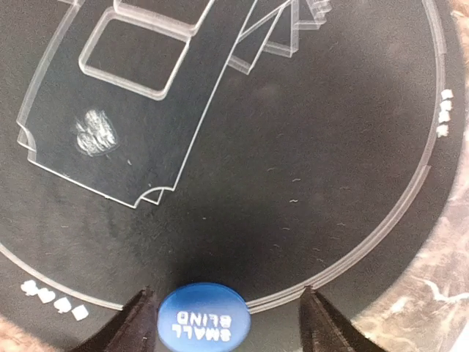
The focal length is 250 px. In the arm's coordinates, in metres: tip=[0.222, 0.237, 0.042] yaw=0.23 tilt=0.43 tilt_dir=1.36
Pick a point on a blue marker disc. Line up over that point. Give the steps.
Blue marker disc: pixel (204, 317)
Going straight down, the gripper lands at: (220, 280)
Offset right in the picture ≈ -0.009 m
Offset up in the picture ≈ -0.020 m
Picture right, in the arm's axes = (cos(yaw), sin(yaw)) = (cos(0.23), sin(0.23)) = (0.974, 0.228)
Picture up, in the arm's axes = (-sin(yaw), cos(yaw)) = (-0.228, 0.974)
Move = offset right × picture right + offset up × picture up = -0.009 × (0.974, 0.228) + (-0.020) × (-0.228, 0.974) = (-0.004, -0.022) m
Target = tip + move = (0.222, 0.237) + (-0.004, -0.022) = (0.218, 0.215) m
Length of the move = √((-0.004)² + (-0.022)²) = 0.022 m
Lined up before the move (within 0.02 m)? 0.022 ≥ 0.02, so no
